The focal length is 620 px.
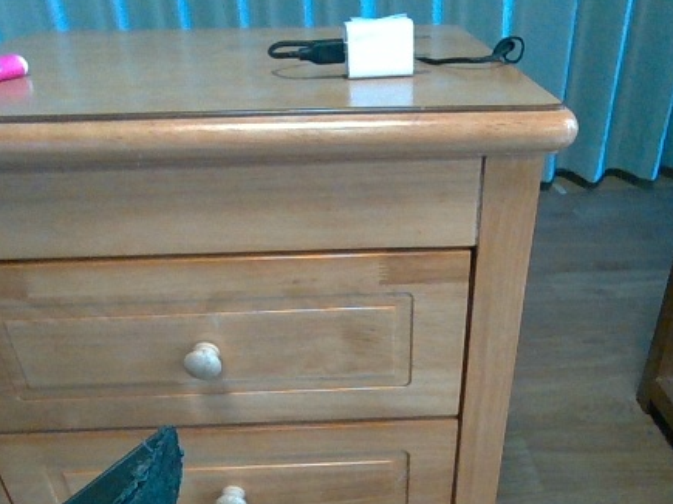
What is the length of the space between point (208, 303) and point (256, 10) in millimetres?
1168

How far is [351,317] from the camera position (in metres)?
0.426

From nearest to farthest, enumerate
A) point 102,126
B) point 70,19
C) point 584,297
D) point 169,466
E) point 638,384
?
1. point 169,466
2. point 102,126
3. point 638,384
4. point 584,297
5. point 70,19

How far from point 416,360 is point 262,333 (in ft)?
0.372

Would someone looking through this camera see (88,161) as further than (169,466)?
Yes

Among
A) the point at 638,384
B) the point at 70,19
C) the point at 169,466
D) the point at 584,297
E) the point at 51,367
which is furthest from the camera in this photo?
the point at 70,19

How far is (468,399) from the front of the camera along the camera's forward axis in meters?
0.460

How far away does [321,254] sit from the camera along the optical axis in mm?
409

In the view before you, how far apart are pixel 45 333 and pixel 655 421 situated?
2.520 feet

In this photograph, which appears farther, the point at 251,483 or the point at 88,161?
the point at 251,483

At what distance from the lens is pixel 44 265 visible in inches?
16.03

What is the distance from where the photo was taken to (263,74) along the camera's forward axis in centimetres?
47.0

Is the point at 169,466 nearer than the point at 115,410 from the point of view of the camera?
Yes

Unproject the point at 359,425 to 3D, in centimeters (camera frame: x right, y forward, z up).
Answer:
(1.8, 47.3, -13.7)

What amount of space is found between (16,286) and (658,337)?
2.502 feet

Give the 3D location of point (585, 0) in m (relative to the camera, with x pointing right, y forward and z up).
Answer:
(0.612, 1.524, 0.616)

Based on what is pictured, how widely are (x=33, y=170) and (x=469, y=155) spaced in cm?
25.9

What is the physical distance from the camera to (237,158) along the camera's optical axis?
369 millimetres

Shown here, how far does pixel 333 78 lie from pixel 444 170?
125mm

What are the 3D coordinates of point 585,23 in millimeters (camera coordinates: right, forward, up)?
(623, 1549, 569)

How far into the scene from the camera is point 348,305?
1.384 feet

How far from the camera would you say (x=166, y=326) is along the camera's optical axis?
1.408 ft

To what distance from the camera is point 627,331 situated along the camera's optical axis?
3.301 feet
